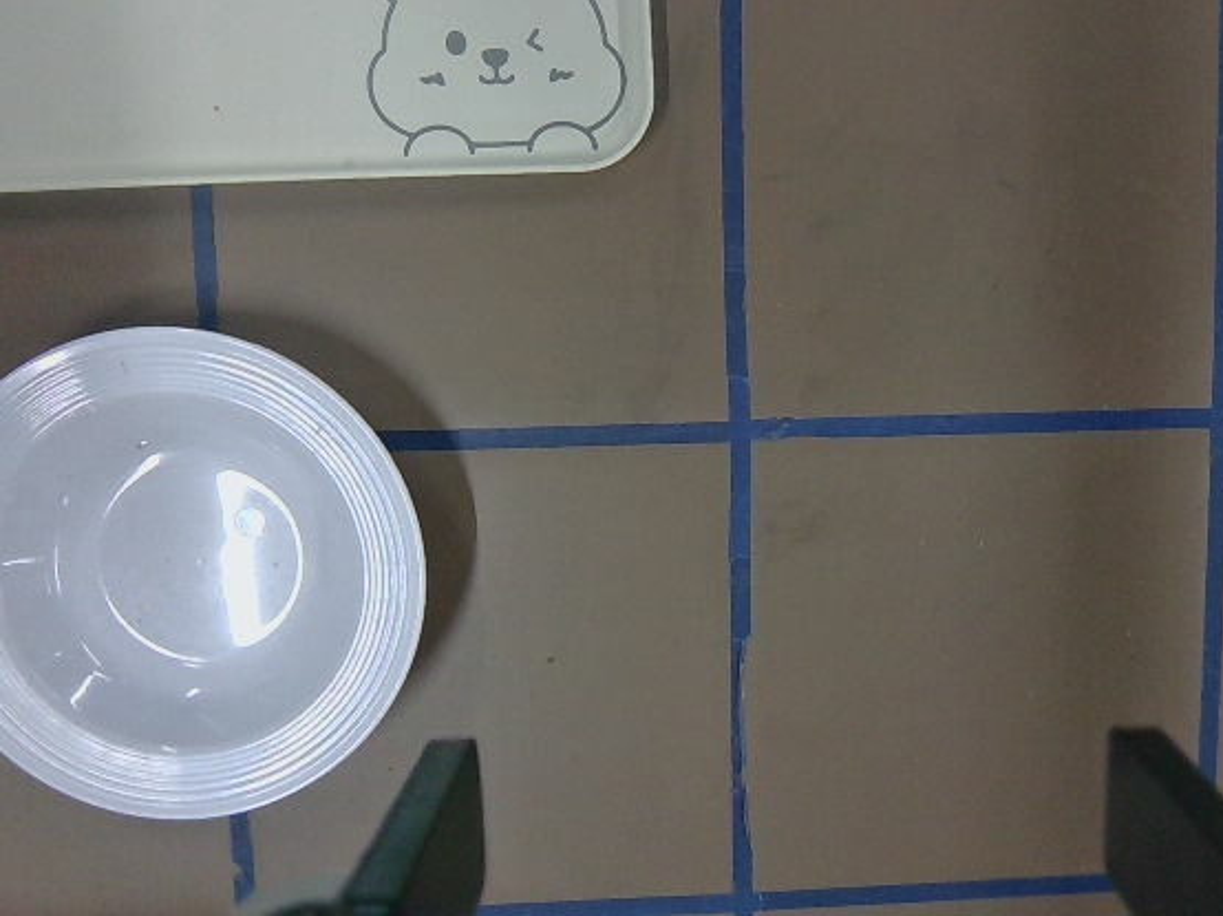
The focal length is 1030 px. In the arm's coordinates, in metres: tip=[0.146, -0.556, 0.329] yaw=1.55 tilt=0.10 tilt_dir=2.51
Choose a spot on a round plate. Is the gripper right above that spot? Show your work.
Round plate: pixel (213, 574)
Spot straight below the gripper: (701, 484)
Error right in the image ≈ -0.231 m
Error up in the image ≈ -0.035 m
Image right, in the arm's axes = (cos(yaw), sin(yaw)) = (cos(1.55), sin(1.55)) = (0.021, 1.000)
Image up, in the arm's axes = (-sin(yaw), cos(yaw)) = (-1.000, 0.021)
Move = error right * image right + error up * image up = -0.231 * (0.021, 1.000) + (-0.035) * (-1.000, 0.021) = (0.030, -0.232) m
Goal = tip + move = (0.146, -0.556) + (0.030, -0.232) = (0.176, -0.788) m
Distance to move = sqrt(0.030^2 + (-0.232)^2) = 0.234 m
Lined up (within 0.02 m)? 0.234 >= 0.02, so no
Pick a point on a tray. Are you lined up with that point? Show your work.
Tray: pixel (261, 16)
Spot straight below the gripper: (701, 484)
Error right in the image ≈ -0.192 m
Error up in the image ≈ 0.218 m
Image right, in the arm's axes = (cos(yaw), sin(yaw)) = (cos(1.55), sin(1.55)) = (0.021, 1.000)
Image up, in the arm's axes = (-sin(yaw), cos(yaw)) = (-1.000, 0.021)
Move = error right * image right + error up * image up = -0.192 * (0.021, 1.000) + 0.218 * (-1.000, 0.021) = (-0.222, -0.187) m
Goal = tip + move = (0.146, -0.556) + (-0.222, -0.187) = (-0.076, -0.743) m
Distance to move = sqrt((-0.222)^2 + (-0.187)^2) = 0.290 m
Lined up (within 0.02 m)? 0.290 >= 0.02, so no
